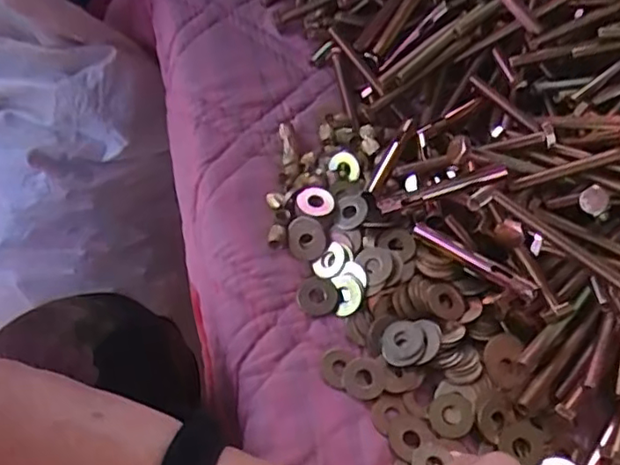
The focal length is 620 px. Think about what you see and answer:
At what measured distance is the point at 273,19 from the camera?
0.524 m

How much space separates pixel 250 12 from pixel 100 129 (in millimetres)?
211

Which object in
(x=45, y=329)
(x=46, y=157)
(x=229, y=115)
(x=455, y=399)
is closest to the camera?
(x=45, y=329)

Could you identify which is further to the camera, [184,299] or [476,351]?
[184,299]

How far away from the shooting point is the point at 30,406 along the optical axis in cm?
26.0

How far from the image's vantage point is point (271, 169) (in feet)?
1.441

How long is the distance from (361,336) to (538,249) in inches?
4.89

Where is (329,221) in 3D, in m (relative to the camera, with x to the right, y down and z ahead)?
(0.013, -0.007, 0.406)

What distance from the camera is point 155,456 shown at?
0.258 meters

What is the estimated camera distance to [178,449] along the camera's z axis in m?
0.262

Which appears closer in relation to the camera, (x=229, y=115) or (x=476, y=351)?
(x=476, y=351)

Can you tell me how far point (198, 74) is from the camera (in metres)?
0.473

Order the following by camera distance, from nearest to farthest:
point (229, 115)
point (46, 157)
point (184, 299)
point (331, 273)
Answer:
1. point (331, 273)
2. point (229, 115)
3. point (46, 157)
4. point (184, 299)

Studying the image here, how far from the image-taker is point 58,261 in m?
0.688

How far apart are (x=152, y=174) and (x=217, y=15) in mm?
222

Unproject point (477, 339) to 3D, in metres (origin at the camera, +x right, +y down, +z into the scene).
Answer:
(0.100, 0.064, 0.372)

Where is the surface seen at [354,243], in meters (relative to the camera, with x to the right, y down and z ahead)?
(0.029, 0.007, 0.399)

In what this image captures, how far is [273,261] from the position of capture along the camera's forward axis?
0.395 meters

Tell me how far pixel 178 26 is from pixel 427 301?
308 mm

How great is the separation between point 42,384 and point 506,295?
0.852ft

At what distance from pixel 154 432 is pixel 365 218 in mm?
196

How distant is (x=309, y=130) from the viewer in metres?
0.460

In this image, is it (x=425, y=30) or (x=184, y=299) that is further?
(x=184, y=299)
